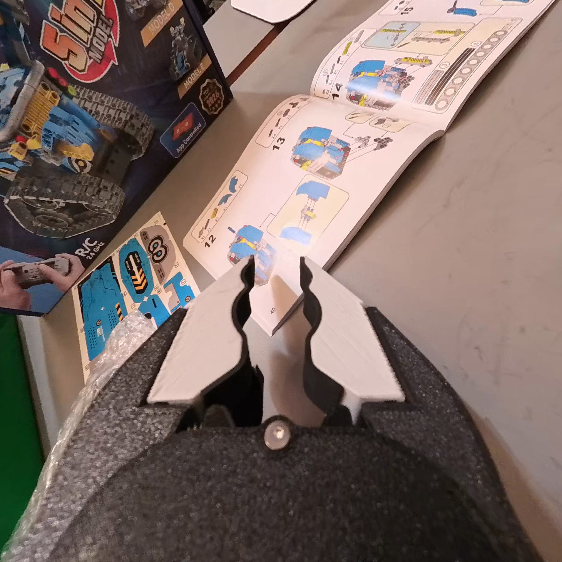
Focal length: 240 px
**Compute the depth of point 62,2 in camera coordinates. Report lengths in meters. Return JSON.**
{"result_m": 0.152}

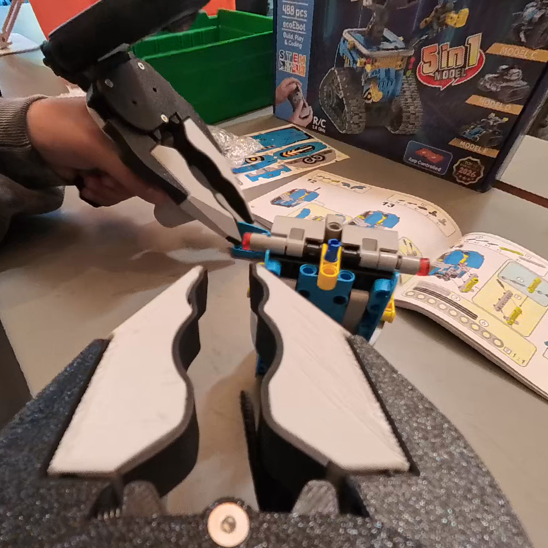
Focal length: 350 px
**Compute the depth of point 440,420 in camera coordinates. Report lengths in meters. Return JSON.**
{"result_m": 0.074}

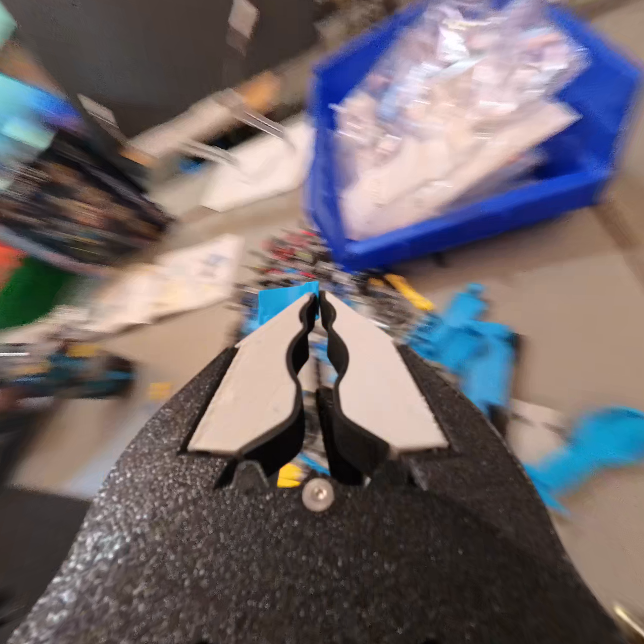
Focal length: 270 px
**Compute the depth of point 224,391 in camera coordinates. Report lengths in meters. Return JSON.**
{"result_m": 0.078}

